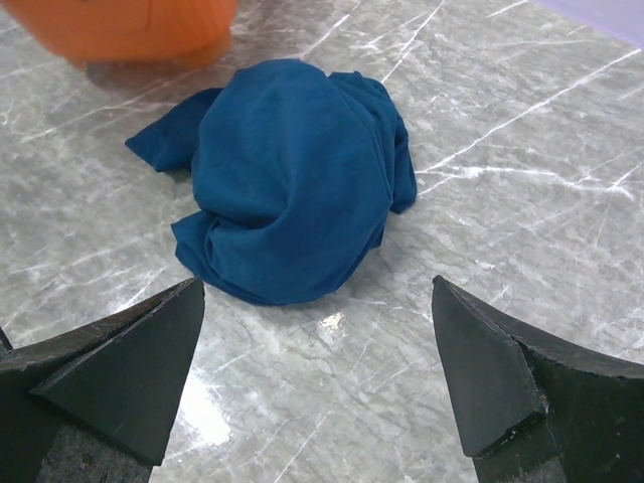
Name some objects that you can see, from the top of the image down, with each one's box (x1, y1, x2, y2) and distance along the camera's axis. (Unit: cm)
- orange plastic bowl: [0, 0, 236, 67]; 44.2 cm
- blue cloth: [126, 59, 417, 305]; 27.0 cm

